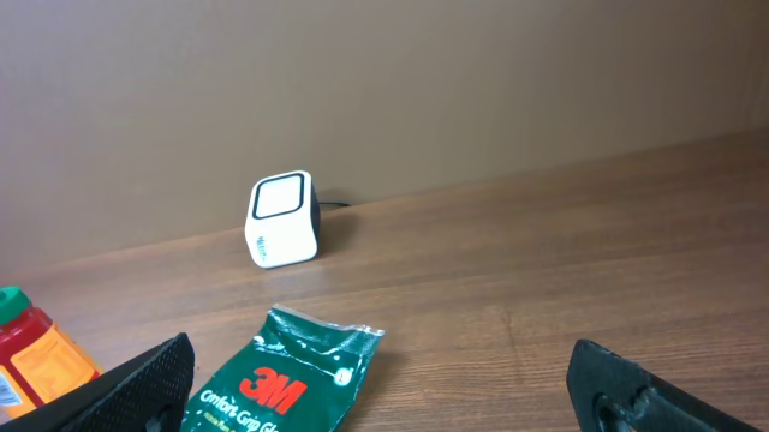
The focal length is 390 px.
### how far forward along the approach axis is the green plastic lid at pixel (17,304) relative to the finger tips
119 millimeters

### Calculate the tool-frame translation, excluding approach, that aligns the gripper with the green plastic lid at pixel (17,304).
Left: 223 millimeters and down: 77 millimeters

